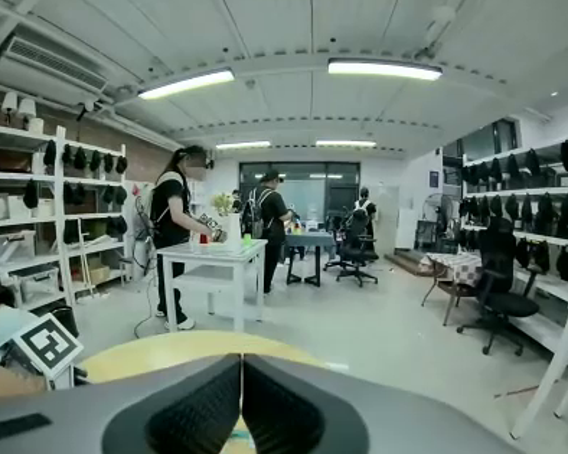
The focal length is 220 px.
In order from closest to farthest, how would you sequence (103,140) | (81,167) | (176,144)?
(81,167) → (103,140) → (176,144)

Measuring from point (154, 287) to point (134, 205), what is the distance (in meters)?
1.298

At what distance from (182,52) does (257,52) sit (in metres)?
0.871

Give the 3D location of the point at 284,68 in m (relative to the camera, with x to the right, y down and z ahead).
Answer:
(0.069, -1.830, 2.268)

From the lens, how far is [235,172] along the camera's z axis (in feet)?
15.637

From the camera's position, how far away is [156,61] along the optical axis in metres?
2.051

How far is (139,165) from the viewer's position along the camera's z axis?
11.411 feet

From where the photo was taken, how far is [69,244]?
5.619 ft

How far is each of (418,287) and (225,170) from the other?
438.8cm

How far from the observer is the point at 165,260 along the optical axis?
1.254 m

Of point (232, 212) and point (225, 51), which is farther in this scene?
point (225, 51)

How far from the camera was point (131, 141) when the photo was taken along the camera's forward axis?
10.772ft

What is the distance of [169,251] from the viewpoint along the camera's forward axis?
1.245 metres

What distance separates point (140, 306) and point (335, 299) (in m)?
2.346

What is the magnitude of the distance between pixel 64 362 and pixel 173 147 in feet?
16.165

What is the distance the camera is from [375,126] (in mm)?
4217

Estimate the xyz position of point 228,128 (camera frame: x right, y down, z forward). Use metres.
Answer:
(-1.102, -2.080, 4.296)

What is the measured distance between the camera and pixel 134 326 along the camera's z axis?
5.256 feet

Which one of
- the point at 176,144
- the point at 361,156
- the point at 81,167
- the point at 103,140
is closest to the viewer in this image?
the point at 81,167

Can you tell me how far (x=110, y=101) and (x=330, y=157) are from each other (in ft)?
14.585

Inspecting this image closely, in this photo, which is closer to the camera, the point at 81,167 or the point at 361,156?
the point at 81,167

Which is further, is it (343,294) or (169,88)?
(343,294)

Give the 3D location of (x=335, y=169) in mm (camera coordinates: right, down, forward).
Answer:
(1196, -1330, 5049)
